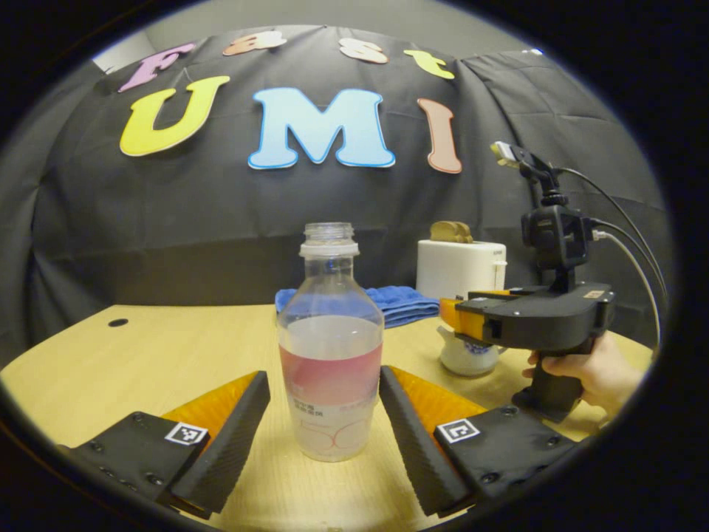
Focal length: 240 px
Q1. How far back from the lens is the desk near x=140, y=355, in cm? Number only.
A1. 23.5

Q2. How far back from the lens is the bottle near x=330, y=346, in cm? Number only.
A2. 10.8

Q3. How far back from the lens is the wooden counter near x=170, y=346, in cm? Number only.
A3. 28.5

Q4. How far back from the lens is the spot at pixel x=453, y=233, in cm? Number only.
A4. 48.7

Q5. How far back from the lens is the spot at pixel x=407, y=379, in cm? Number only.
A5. 12.8

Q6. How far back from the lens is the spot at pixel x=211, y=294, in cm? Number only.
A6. 49.4

